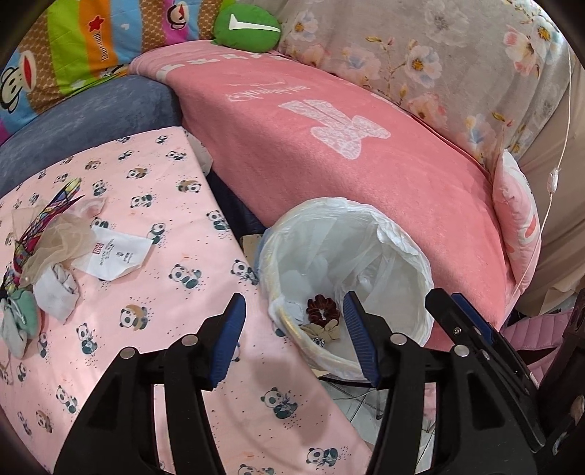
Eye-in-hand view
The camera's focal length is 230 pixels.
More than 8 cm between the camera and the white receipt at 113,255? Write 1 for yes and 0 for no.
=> 1
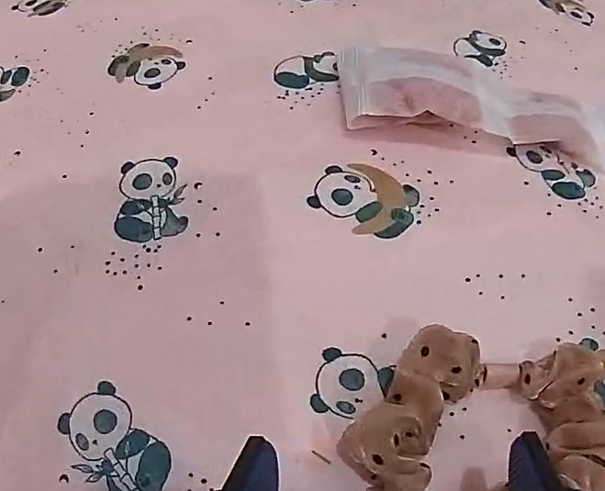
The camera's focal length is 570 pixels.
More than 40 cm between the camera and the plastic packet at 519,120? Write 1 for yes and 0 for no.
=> 0
